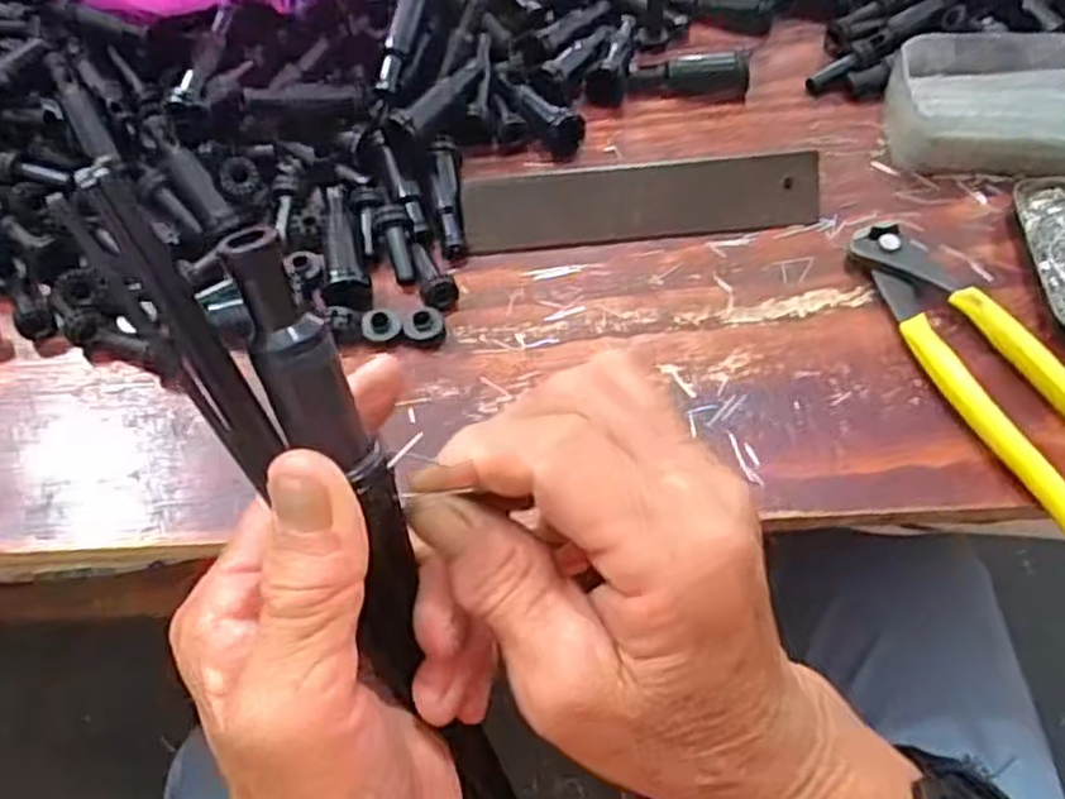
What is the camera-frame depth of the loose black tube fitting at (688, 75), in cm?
48.3
